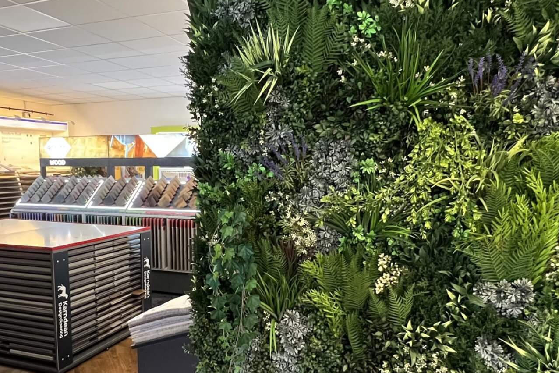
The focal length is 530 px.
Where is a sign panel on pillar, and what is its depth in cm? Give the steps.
Location: (62, 309)
Edges: (60, 251), (64, 368)
Size in the image = sqrt((64 - 60)**2 + (368 - 251)**2) = 117 px
Physical size ~ 87.5 cm
Depth = focal length * physical size / size in the image = 530 * 87.5 / 117 = 396.4 cm
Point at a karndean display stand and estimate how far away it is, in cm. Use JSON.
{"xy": [19, 289], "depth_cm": 403.6}
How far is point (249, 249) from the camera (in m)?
1.622
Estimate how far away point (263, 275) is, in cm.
163.5
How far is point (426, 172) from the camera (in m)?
1.505
